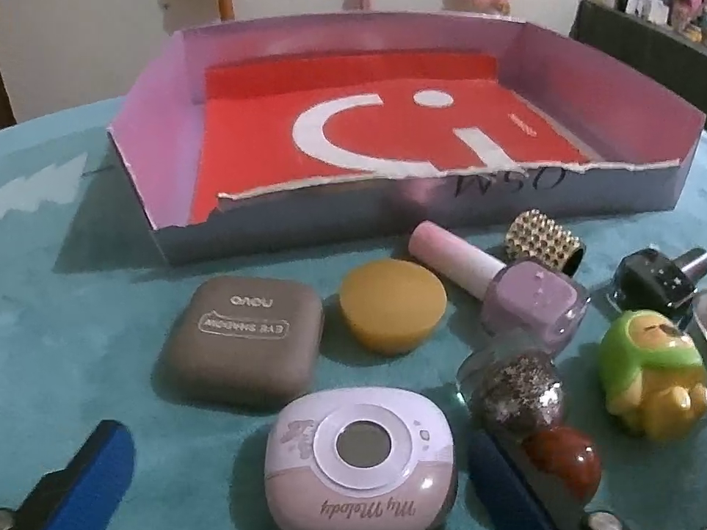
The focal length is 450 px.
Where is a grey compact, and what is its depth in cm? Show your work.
Location: (242, 345)
Endpoints: (168, 333), (319, 350)
Apparent span = sqrt((319 - 168)^2 + (350 - 333)^2) = 152 px
Real span: about 5.2 cm
Distance = focal length * real span / apparent span = 450 * 5.2 / 152 = 15.4 cm
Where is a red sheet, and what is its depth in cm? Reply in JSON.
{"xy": [376, 136], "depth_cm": 28.2}
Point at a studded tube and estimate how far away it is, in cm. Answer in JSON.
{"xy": [545, 246], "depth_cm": 16.5}
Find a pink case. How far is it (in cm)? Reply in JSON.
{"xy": [362, 481], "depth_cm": 10.2}
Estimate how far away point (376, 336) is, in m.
0.147
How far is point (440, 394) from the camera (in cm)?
14.4
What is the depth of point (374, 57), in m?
0.332
